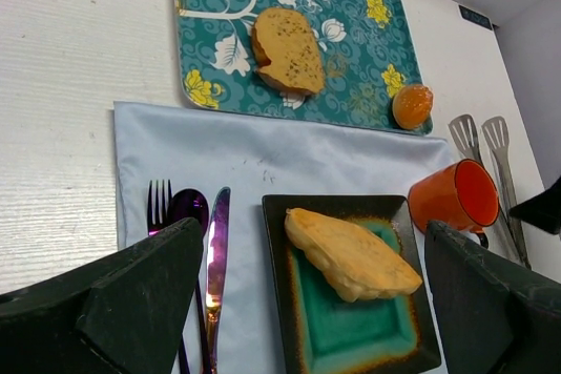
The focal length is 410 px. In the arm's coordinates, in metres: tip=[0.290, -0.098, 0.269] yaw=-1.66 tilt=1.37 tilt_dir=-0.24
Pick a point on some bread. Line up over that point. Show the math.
Bread: at (356, 262)
Going straight down, the gripper lands at: (142, 307)
Error right in the image: about 0.177 m
Error up in the image: about 0.052 m
Image right, in the arm's axes = (cos(yaw), sin(yaw)) = (cos(-1.66), sin(-1.66)) = (-0.089, -0.996)
Image up, in the arm's axes = (-sin(yaw), cos(yaw)) = (0.996, -0.089)
Move = error right * image right + error up * image up = 0.177 * (-0.089, -0.996) + 0.052 * (0.996, -0.089) = (0.036, -0.181) m
Target = tip + move = (0.290, -0.098) + (0.036, -0.181) = (0.326, -0.279) m
Distance to move = sqrt(0.036^2 + (-0.181)^2) = 0.185 m
Lined up to begin with (within 0.02 m)? 0.185 >= 0.02, so no
